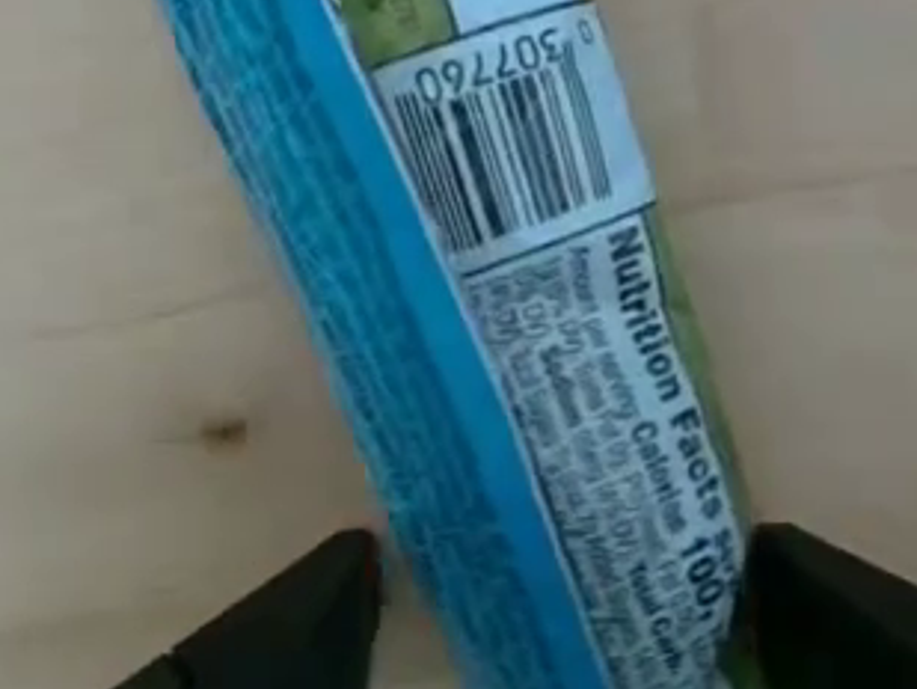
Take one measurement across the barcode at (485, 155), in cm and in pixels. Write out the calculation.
Physical span: about 1.7 cm
Edge pixels: (414, 177), (596, 123)
Span in pixels = sqrt((596 - 414)^2 + (177 - 123)^2) = 190 px
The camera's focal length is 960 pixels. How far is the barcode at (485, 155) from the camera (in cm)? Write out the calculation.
Depth = focal length * physical span / span in pixels = 960 * 1.7 / 190 = 8.6 cm
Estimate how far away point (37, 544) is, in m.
0.104
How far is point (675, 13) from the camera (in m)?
0.099
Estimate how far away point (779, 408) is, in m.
0.106
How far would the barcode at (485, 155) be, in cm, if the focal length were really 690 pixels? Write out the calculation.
Depth = focal length * physical span / span in pixels = 690 * 1.7 / 190 = 6.2 cm
